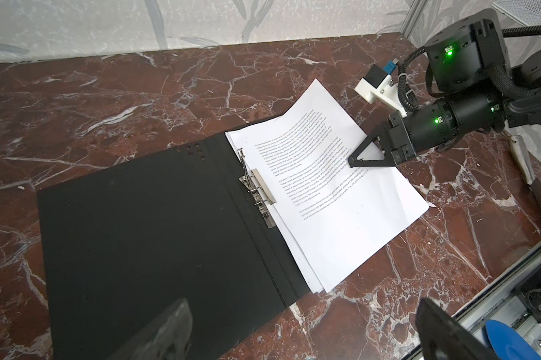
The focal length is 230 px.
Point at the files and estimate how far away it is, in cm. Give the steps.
Pixel: (330, 205)
Opposite edges: (287, 111), (373, 254)
Span in the image = √((373 - 287)² + (254 - 111)²) = 167 px
Real span ≈ 31.4 cm
Distance = focal length × real span / span in the image = 230 × 31.4 / 167 = 43.2 cm
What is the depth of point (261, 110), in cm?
49.3
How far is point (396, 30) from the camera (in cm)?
84.8
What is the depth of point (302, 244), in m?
0.355
